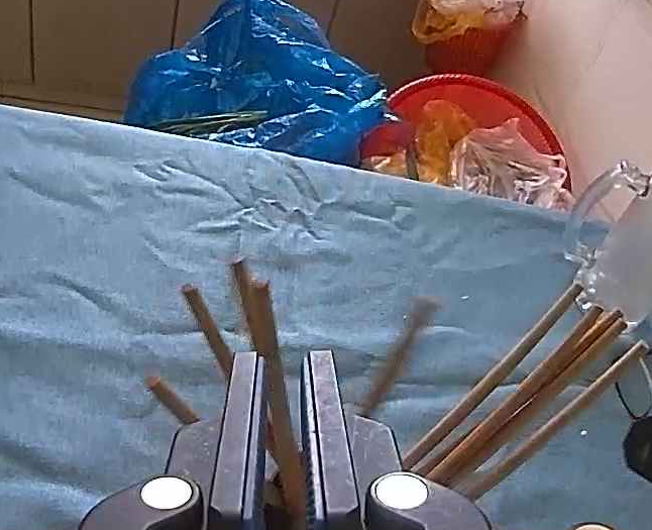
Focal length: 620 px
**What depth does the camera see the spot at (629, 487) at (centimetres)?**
43 centimetres

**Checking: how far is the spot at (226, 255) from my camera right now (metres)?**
0.46 metres

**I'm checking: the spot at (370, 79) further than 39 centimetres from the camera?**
yes

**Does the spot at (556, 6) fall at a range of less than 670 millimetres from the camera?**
no

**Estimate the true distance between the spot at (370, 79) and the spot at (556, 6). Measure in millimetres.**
513 millimetres

